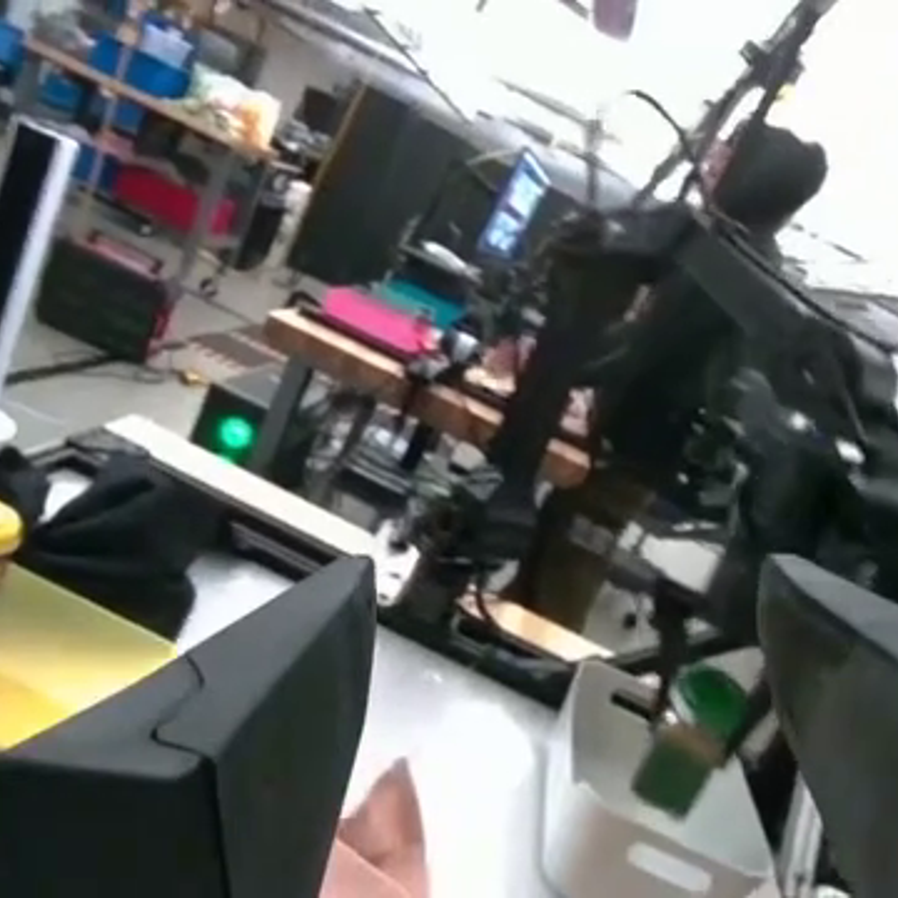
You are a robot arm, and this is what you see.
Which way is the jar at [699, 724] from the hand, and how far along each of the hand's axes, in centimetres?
The displacement from the fingertips to the jar at [699, 724] in the end-effector frame is 11.3 cm right, 27.6 cm down and 32.2 cm forward.
